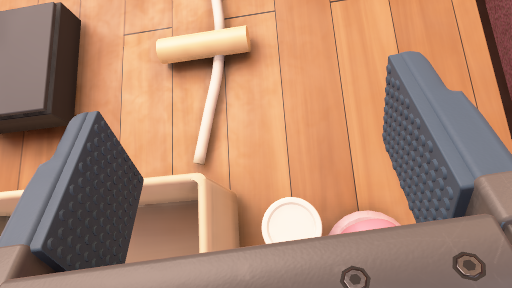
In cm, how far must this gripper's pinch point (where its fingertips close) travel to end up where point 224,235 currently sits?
28.3

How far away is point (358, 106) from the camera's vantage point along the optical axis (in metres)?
0.483

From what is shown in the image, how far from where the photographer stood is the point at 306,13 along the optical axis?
0.531 metres

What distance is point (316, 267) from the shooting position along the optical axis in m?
0.063

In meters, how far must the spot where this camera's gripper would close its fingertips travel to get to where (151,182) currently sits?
0.249

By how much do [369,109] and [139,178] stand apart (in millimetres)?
392

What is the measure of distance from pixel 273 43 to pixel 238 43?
55 mm

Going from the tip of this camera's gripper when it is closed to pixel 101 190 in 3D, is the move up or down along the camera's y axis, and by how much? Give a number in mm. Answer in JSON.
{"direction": "down", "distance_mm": 21}

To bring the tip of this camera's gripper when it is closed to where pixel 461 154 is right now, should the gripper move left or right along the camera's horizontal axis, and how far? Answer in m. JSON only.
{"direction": "right", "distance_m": 0.048}

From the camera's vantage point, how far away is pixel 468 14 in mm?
489

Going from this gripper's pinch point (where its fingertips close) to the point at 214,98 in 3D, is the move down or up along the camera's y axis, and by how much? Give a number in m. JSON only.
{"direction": "up", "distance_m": 0.056}

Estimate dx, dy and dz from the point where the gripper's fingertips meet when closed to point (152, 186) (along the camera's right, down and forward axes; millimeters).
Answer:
(-99, 48, 227)

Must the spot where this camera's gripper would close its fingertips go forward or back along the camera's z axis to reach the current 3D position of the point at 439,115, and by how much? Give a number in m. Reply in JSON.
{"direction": "back", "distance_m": 0.041}

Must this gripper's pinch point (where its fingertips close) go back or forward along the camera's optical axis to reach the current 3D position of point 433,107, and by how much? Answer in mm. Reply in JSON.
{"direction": "back", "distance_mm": 39}

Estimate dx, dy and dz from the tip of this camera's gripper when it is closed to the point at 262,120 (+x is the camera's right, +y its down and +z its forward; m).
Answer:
(0.011, -0.026, 0.370)

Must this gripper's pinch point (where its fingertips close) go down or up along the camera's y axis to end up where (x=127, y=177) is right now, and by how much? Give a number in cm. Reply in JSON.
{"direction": "down", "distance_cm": 1.9}

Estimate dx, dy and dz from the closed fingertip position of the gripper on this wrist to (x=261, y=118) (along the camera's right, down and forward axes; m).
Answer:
(0.010, -0.028, 0.371)

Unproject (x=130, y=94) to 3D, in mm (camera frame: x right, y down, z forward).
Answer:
(-187, -74, 547)

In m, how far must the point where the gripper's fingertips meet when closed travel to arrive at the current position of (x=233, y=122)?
0.378

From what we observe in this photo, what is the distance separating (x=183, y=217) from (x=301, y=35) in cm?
30.0
